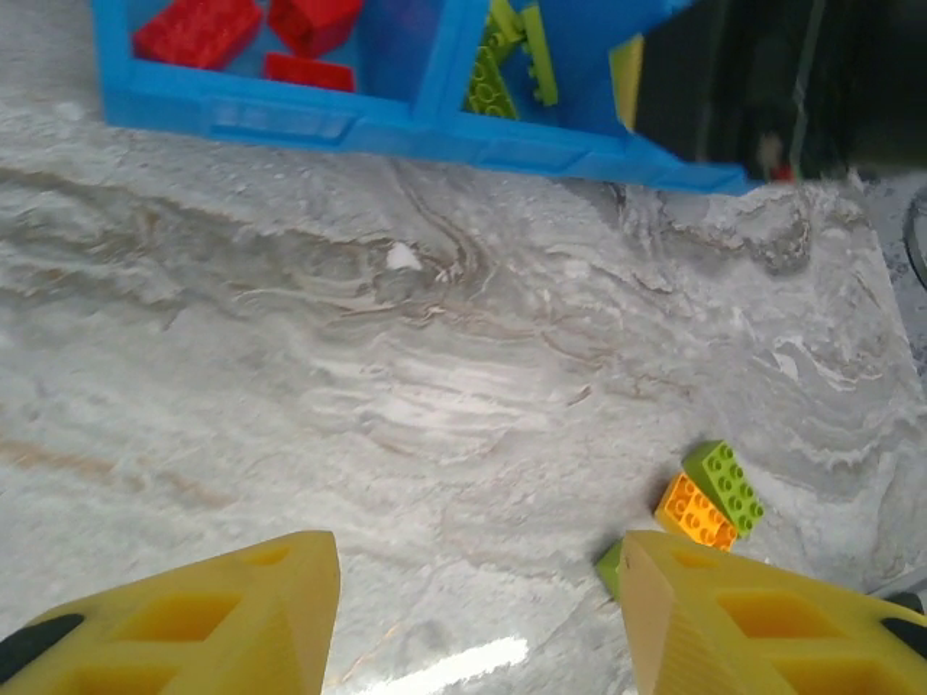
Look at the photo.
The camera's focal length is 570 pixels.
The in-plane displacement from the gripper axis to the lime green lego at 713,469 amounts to 16.5 cm right and 17.4 cm down.
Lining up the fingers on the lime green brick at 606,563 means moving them 8.0 cm right and 19.7 cm down.
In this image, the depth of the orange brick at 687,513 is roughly 37.8 cm.
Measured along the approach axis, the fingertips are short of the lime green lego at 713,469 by 25.2 cm.
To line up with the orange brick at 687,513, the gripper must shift right.
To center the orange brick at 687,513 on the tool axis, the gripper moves 14.1 cm right and 19.0 cm down.
